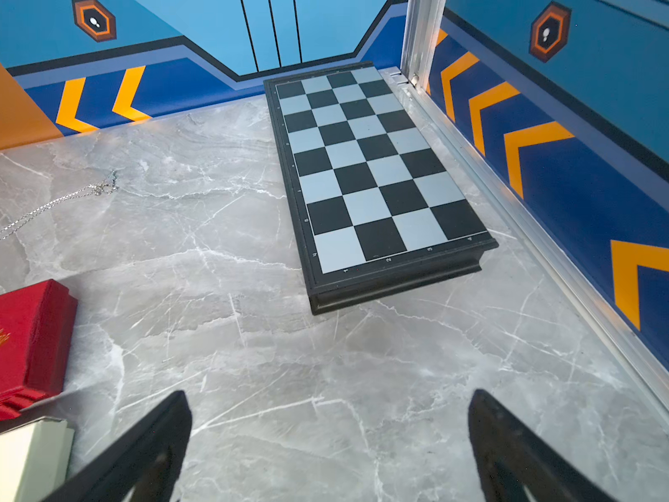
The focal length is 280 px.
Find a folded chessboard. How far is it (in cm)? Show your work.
Pixel: (369, 174)
Edge pixels: (287, 198), (442, 165)
Size in the image = sqrt((442 - 287)^2 + (198 - 165)^2) = 158 px
Physical size: about 15.5 cm
Depth = focal length * physical size / size in the image = 280 * 15.5 / 158 = 27.5 cm
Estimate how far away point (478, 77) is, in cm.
37.7
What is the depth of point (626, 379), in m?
0.204
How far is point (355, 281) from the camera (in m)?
0.215
